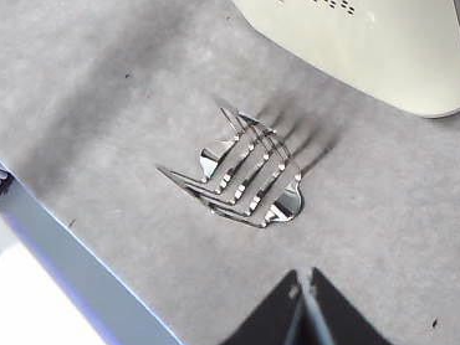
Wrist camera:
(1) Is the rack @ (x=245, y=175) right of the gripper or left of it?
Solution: left
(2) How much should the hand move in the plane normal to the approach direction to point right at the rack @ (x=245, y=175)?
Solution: left: 5.0cm and down: 9.9cm
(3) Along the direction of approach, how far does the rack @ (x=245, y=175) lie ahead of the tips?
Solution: 33.8cm
